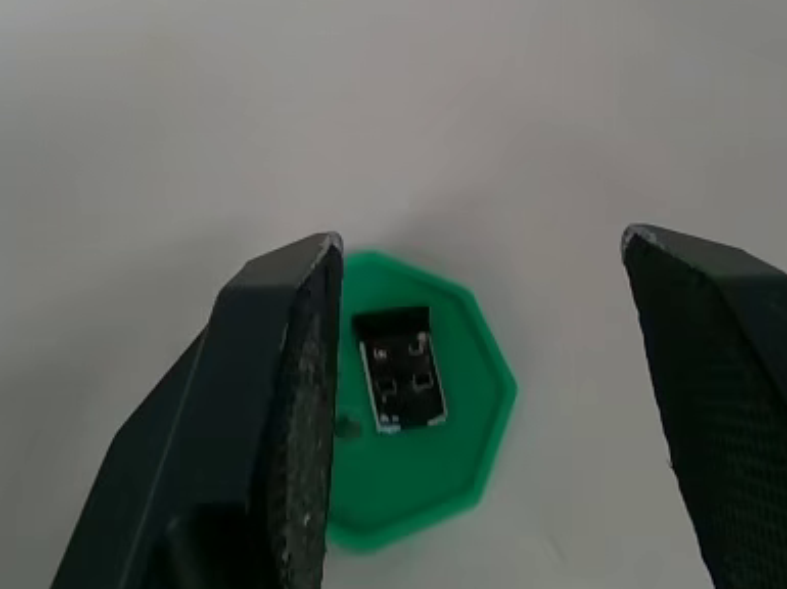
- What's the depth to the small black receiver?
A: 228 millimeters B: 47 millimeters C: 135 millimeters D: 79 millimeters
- C: 135 millimeters
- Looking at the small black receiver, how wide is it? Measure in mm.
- 12 millimeters
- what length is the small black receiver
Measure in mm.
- 20 millimeters
